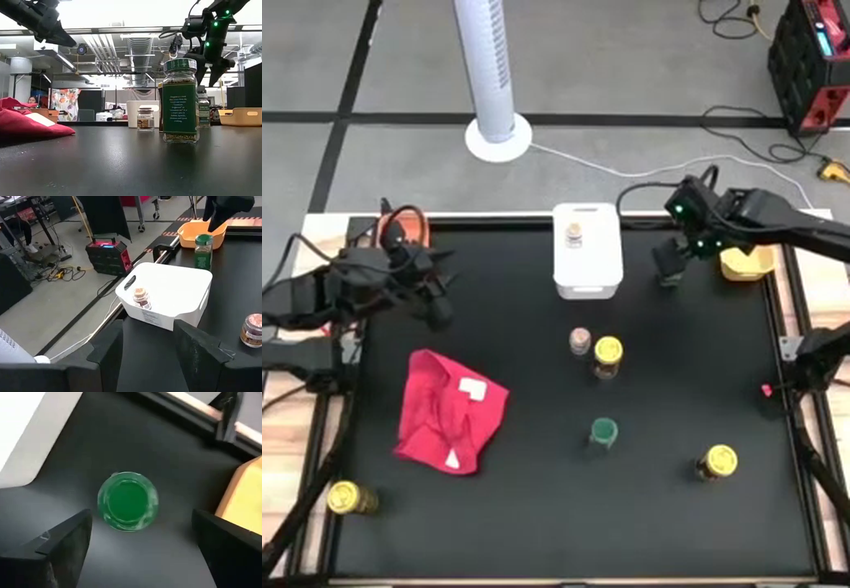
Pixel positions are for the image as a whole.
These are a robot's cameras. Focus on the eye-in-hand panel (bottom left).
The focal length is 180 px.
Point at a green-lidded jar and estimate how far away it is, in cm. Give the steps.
Position in the image: (128, 501)
Edges: (97, 501), (158, 501)
Span in pixels = 158 − 97 = 61 px
Physical span ≈ 4.6 cm
Distance = focal length × physical span ÷ span in pixels = 180 × 4.6 ÷ 61 = 13.6 cm
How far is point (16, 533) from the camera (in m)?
0.230
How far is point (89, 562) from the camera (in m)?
0.233
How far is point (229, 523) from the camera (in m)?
0.084
